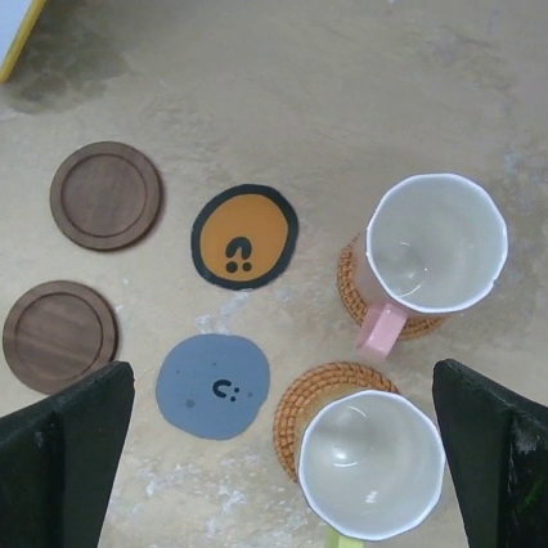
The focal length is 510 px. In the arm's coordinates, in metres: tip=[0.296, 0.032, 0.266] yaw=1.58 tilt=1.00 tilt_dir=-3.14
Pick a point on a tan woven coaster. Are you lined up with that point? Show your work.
Tan woven coaster: at (327, 382)
Spot straight below the gripper: (282, 370)
Error right in the picture ≈ 0.035 m
Error up in the picture ≈ -0.010 m
Picture right, in the arm's axes = (cos(yaw), sin(yaw)) = (cos(1.58), sin(1.58)) = (-0.009, 1.000)
Picture up, in the arm's axes = (-sin(yaw), cos(yaw)) = (-1.000, -0.009)
Move = error right × picture right + error up × picture up = 0.035 × (-0.009, 1.000) + (-0.010) × (-1.000, -0.009) = (0.010, 0.035) m
Target = tip + move = (0.296, 0.032) + (0.010, 0.035) = (0.306, 0.067) m
Length of the move = √(0.010² + 0.035²) = 0.036 m
Lined up (within 0.02 m)? 0.036 ≥ 0.02, so no
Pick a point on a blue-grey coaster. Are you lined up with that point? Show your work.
Blue-grey coaster: at (214, 378)
Spot straight below the gripper: (282, 370)
Error right in the picture ≈ -0.053 m
Error up in the picture ≈ -0.007 m
Picture right, in the arm's axes = (cos(yaw), sin(yaw)) = (cos(1.58), sin(1.58)) = (-0.009, 1.000)
Picture up, in the arm's axes = (-sin(yaw), cos(yaw)) = (-1.000, -0.009)
Move = error right × picture right + error up × picture up = -0.053 × (-0.009, 1.000) + (-0.007) × (-1.000, -0.009) = (0.007, -0.053) m
Target = tip + move = (0.296, 0.032) + (0.007, -0.053) = (0.303, -0.021) m
Length of the move = √(0.007² + (-0.053)²) = 0.053 m
Lined up (within 0.02 m)? 0.053 ≥ 0.02, so no
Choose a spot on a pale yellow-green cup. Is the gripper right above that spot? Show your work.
Pale yellow-green cup: at (371, 459)
Spot straight below the gripper: (282, 370)
Error right in the picture ≈ 0.066 m
Error up in the picture ≈ -0.068 m
Picture right, in the arm's axes = (cos(yaw), sin(yaw)) = (cos(1.58), sin(1.58)) = (-0.009, 1.000)
Picture up, in the arm's axes = (-sin(yaw), cos(yaw)) = (-1.000, -0.009)
Move = error right × picture right + error up × picture up = 0.066 × (-0.009, 1.000) + (-0.068) × (-1.000, -0.009) = (0.067, 0.067) m
Target = tip + move = (0.296, 0.032) + (0.067, 0.067) = (0.363, 0.099) m
Length of the move = √(0.067² + 0.067²) = 0.095 m
Lined up (within 0.02 m)? 0.095 ≥ 0.02, so no
